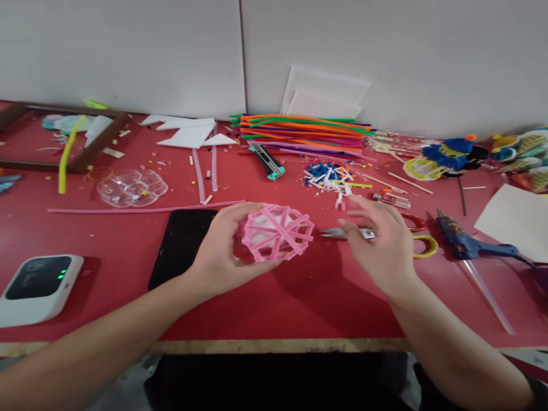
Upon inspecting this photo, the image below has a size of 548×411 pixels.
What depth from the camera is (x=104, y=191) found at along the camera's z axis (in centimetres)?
31.9

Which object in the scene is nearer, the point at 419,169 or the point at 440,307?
the point at 440,307

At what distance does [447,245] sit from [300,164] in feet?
1.141

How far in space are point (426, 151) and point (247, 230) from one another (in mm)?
432

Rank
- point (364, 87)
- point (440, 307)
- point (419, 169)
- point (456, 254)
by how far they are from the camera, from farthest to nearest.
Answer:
point (419, 169) > point (364, 87) > point (456, 254) > point (440, 307)

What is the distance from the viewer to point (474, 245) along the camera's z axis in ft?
0.993

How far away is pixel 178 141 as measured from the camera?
1.322 feet

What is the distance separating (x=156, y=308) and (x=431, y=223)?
1.535 feet

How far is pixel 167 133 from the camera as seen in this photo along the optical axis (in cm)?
42.3

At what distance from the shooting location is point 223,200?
331 millimetres

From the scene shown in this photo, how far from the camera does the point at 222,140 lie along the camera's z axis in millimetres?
415

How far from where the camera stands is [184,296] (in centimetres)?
18.6

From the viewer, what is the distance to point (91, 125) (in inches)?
14.77

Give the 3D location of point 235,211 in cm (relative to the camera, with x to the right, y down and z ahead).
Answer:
(-4.2, 0.9, 19.5)

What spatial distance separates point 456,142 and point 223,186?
46.0 centimetres

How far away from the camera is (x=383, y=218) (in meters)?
0.202

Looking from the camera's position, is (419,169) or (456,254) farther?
(419,169)

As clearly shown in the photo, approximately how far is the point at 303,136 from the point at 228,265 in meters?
0.403

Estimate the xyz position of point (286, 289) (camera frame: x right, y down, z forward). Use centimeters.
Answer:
(1.7, 16.0, 25.3)

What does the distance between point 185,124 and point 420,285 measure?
57.0cm

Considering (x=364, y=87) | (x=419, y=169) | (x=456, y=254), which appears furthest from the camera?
(x=419, y=169)

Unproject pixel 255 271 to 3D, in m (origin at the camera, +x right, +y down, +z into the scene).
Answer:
(-0.020, 0.093, 0.189)
